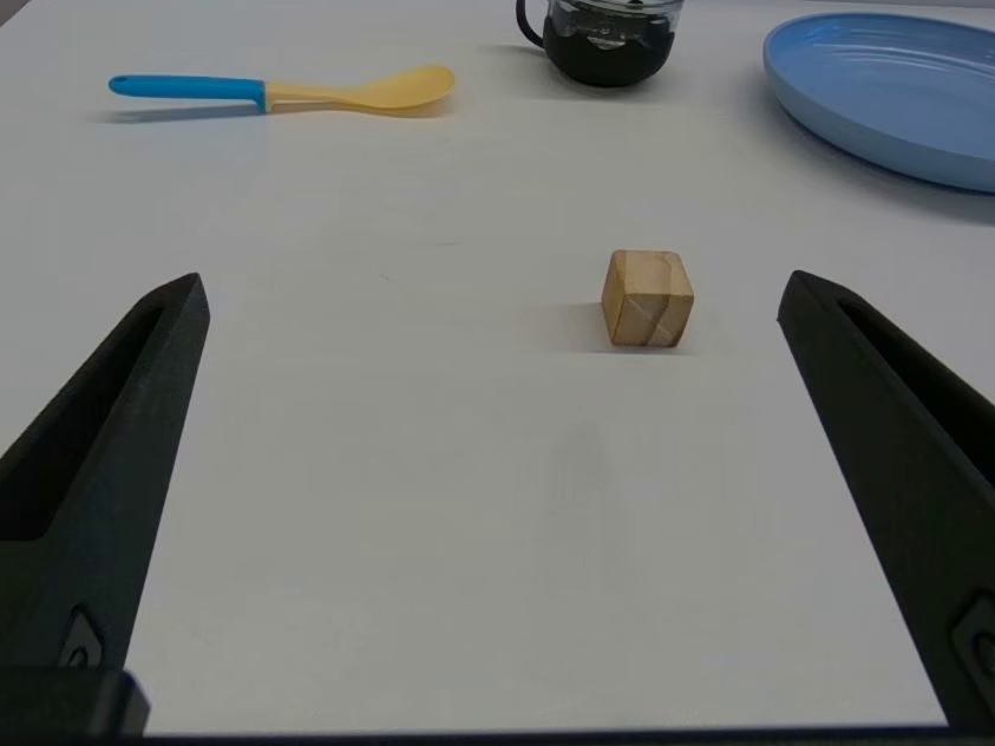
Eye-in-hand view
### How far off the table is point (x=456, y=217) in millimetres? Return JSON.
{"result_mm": 0}

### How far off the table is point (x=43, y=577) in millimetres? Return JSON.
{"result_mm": 121}

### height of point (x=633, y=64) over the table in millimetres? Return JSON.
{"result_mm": 19}

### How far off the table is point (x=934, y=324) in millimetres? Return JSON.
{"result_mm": 0}

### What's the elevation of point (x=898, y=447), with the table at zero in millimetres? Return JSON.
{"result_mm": 117}

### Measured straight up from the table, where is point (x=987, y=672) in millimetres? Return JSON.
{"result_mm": 112}

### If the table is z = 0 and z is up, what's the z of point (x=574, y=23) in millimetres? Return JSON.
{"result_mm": 37}

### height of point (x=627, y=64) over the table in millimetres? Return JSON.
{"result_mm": 19}

